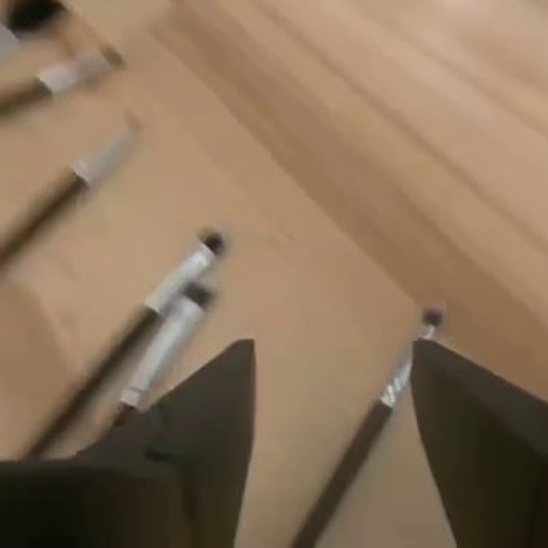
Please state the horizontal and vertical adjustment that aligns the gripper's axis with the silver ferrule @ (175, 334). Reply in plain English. To line the gripper up with the silver ferrule @ (175, 334) in its own frame, it should move 5.1 centimeters to the left and 2.4 centimeters down.
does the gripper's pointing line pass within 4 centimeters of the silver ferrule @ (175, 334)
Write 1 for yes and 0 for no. 0
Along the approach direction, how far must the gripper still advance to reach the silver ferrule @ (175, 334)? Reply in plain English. To be level with the silver ferrule @ (175, 334), the gripper must still advance 6.0 centimeters.
